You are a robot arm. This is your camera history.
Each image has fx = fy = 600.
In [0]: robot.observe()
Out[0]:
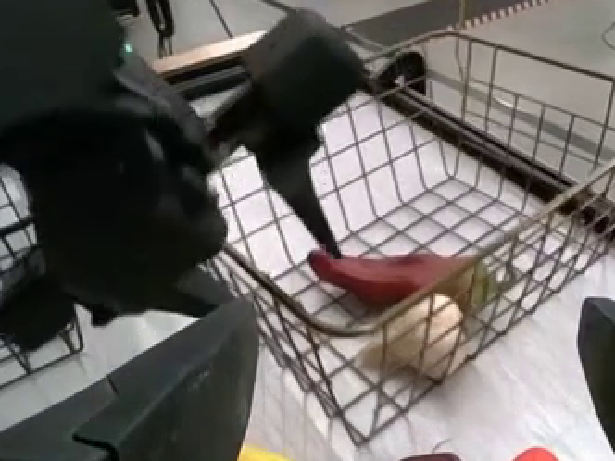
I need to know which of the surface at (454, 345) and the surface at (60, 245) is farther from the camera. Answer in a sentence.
The surface at (454, 345), it's more distant.
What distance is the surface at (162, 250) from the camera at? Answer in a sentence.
The depth is 202 mm.
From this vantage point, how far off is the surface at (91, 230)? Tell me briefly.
205 mm from the camera.
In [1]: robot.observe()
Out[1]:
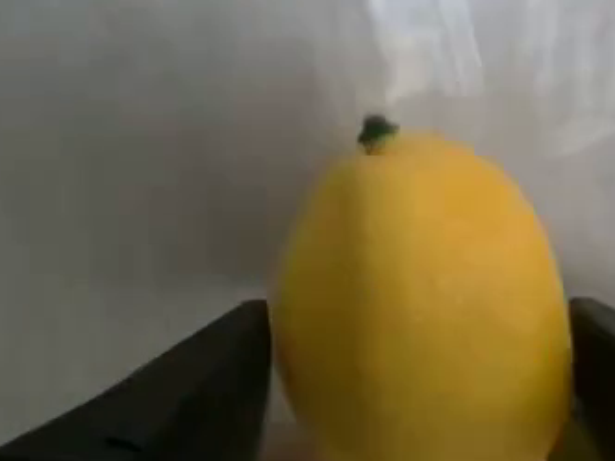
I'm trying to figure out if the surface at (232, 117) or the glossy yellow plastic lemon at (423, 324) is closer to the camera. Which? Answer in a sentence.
The closer one is the glossy yellow plastic lemon at (423, 324).
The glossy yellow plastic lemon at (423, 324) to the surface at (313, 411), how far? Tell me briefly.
Approximately 24 mm.
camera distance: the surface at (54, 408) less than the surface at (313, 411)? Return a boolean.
false
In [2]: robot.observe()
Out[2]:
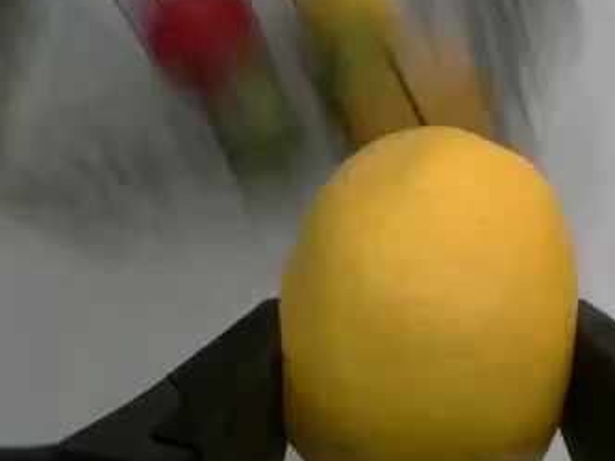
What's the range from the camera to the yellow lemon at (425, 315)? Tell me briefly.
Roughly 87 mm.
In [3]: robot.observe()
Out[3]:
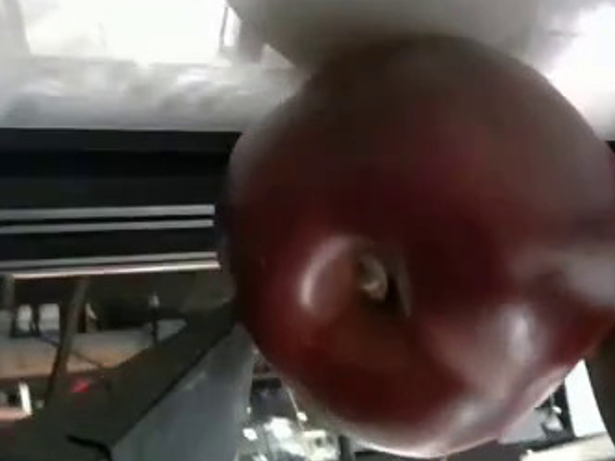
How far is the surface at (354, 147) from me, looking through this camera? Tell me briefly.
About 85 mm.
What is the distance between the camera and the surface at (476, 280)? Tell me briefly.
About 79 mm.
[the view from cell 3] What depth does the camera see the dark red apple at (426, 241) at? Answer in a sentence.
I'd say 80 mm.
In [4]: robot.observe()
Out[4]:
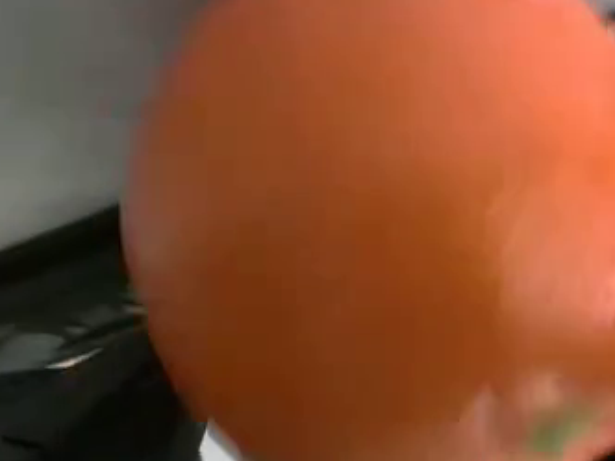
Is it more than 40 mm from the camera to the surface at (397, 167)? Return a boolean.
true
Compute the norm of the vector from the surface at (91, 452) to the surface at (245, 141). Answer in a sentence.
I'd say 42 mm.
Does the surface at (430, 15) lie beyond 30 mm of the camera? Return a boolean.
true
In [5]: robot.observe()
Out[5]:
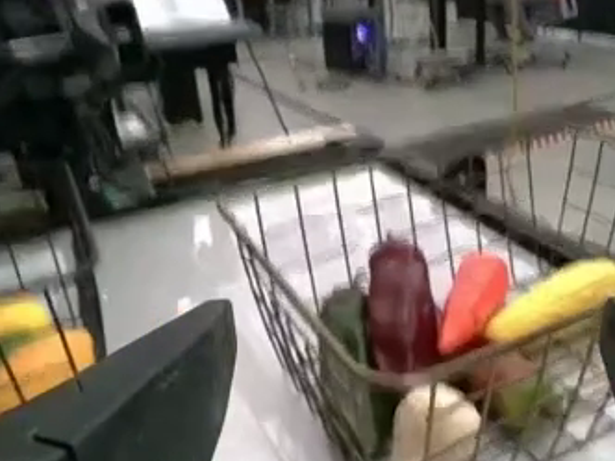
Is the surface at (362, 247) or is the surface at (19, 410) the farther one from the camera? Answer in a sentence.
The surface at (362, 247) is farther.
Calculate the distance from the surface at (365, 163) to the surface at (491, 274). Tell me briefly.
Just about 368 mm.
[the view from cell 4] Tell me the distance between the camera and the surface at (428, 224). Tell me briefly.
Depth: 64 mm.
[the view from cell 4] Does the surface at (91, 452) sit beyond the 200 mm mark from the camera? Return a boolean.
false
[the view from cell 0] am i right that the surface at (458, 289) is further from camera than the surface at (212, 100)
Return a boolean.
false
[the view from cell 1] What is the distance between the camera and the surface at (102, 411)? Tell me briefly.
69 mm, roughly.
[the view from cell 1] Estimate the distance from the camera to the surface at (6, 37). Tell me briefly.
Close to 126 mm.
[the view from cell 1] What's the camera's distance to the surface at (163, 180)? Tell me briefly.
Roughly 138 mm.
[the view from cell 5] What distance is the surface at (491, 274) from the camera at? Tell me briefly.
Somewhere near 439 mm.
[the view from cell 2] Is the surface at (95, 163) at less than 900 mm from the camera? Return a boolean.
true
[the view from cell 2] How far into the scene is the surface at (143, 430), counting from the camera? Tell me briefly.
Maybe 64 mm.
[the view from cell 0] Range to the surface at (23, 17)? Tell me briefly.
Roughly 145 mm.
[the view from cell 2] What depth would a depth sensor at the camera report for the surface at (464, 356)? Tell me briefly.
Maybe 86 mm.
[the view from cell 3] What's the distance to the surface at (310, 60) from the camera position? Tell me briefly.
Estimated at 121 mm.
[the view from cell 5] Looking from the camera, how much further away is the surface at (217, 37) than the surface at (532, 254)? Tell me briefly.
About 570 mm further away.
